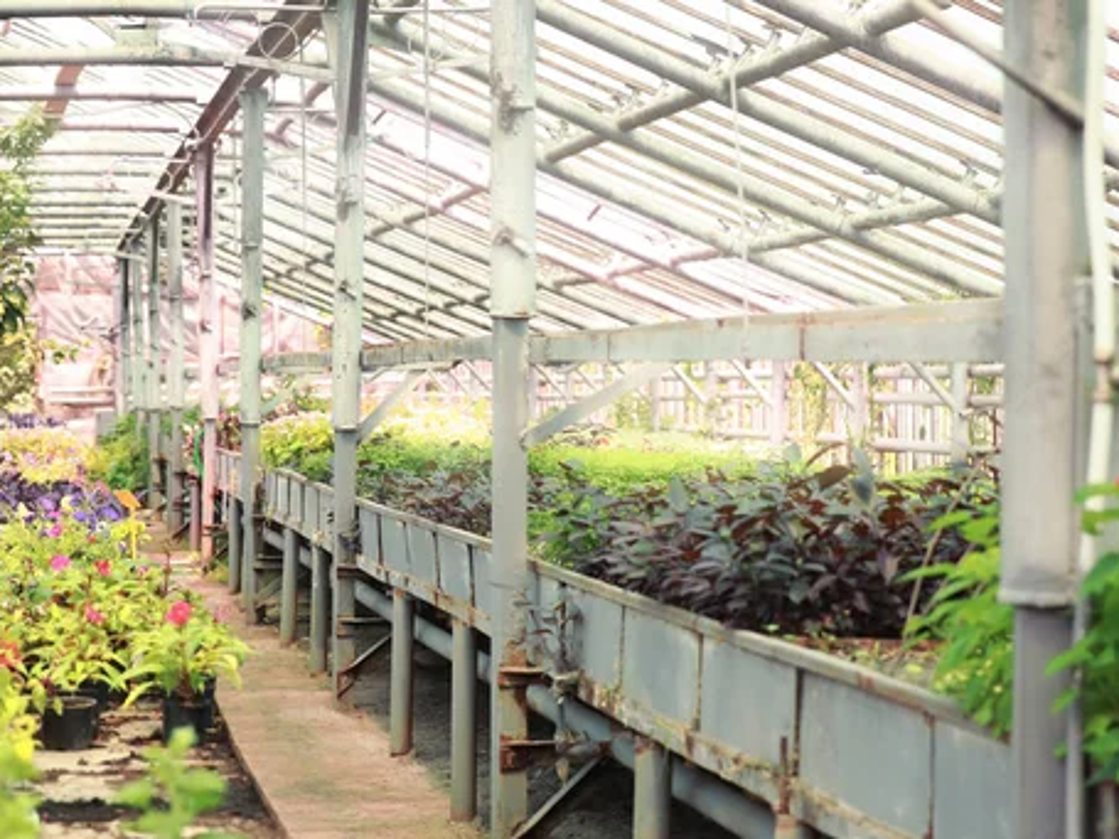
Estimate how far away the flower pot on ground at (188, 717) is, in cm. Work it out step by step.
Opposite edges: (162, 718), (214, 718)
Actual size ≈ 21.2 cm
Size in the image = 214 - 162 = 52 px
Focal length ≈ 2070 px
Depth = focal length × actual size / size in the image = 2070 × 21.2 / 52 = 843.9 cm
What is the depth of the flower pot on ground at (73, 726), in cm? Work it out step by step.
Opposite edges: (41, 722), (98, 722)
Actual size ≈ 21.9 cm
Size in the image = 98 - 41 = 57 px
Depth = focal length × actual size / size in the image = 2070 × 21.9 / 57 = 795.3 cm
